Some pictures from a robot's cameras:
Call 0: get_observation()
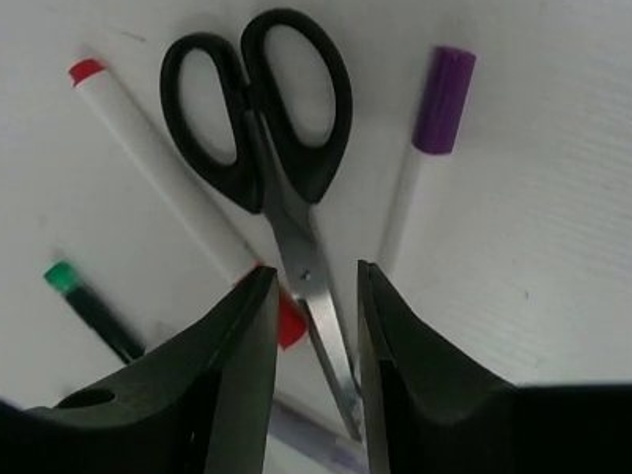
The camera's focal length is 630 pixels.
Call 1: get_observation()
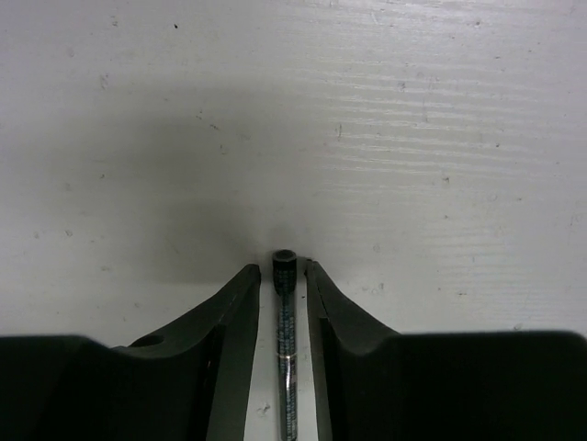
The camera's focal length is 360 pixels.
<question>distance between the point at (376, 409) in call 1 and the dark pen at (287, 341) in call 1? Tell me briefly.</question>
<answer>Close to 124 mm.</answer>
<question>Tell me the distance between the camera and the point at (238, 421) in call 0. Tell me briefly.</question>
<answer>It's about 99 mm away.</answer>
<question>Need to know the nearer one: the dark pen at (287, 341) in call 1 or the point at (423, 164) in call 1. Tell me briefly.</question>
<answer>The point at (423, 164) in call 1.</answer>
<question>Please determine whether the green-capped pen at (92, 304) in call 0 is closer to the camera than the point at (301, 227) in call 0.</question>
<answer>no</answer>
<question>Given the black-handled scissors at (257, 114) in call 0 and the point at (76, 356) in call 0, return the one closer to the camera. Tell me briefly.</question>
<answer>the black-handled scissors at (257, 114) in call 0</answer>
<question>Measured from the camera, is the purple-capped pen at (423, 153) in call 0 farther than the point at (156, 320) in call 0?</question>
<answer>no</answer>
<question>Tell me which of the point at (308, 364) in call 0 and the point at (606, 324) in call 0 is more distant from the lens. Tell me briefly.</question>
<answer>The farther one is the point at (308, 364) in call 0.</answer>
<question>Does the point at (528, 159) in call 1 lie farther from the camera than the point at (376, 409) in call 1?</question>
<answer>yes</answer>
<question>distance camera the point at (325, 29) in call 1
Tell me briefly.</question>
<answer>I'd say 116 mm.</answer>
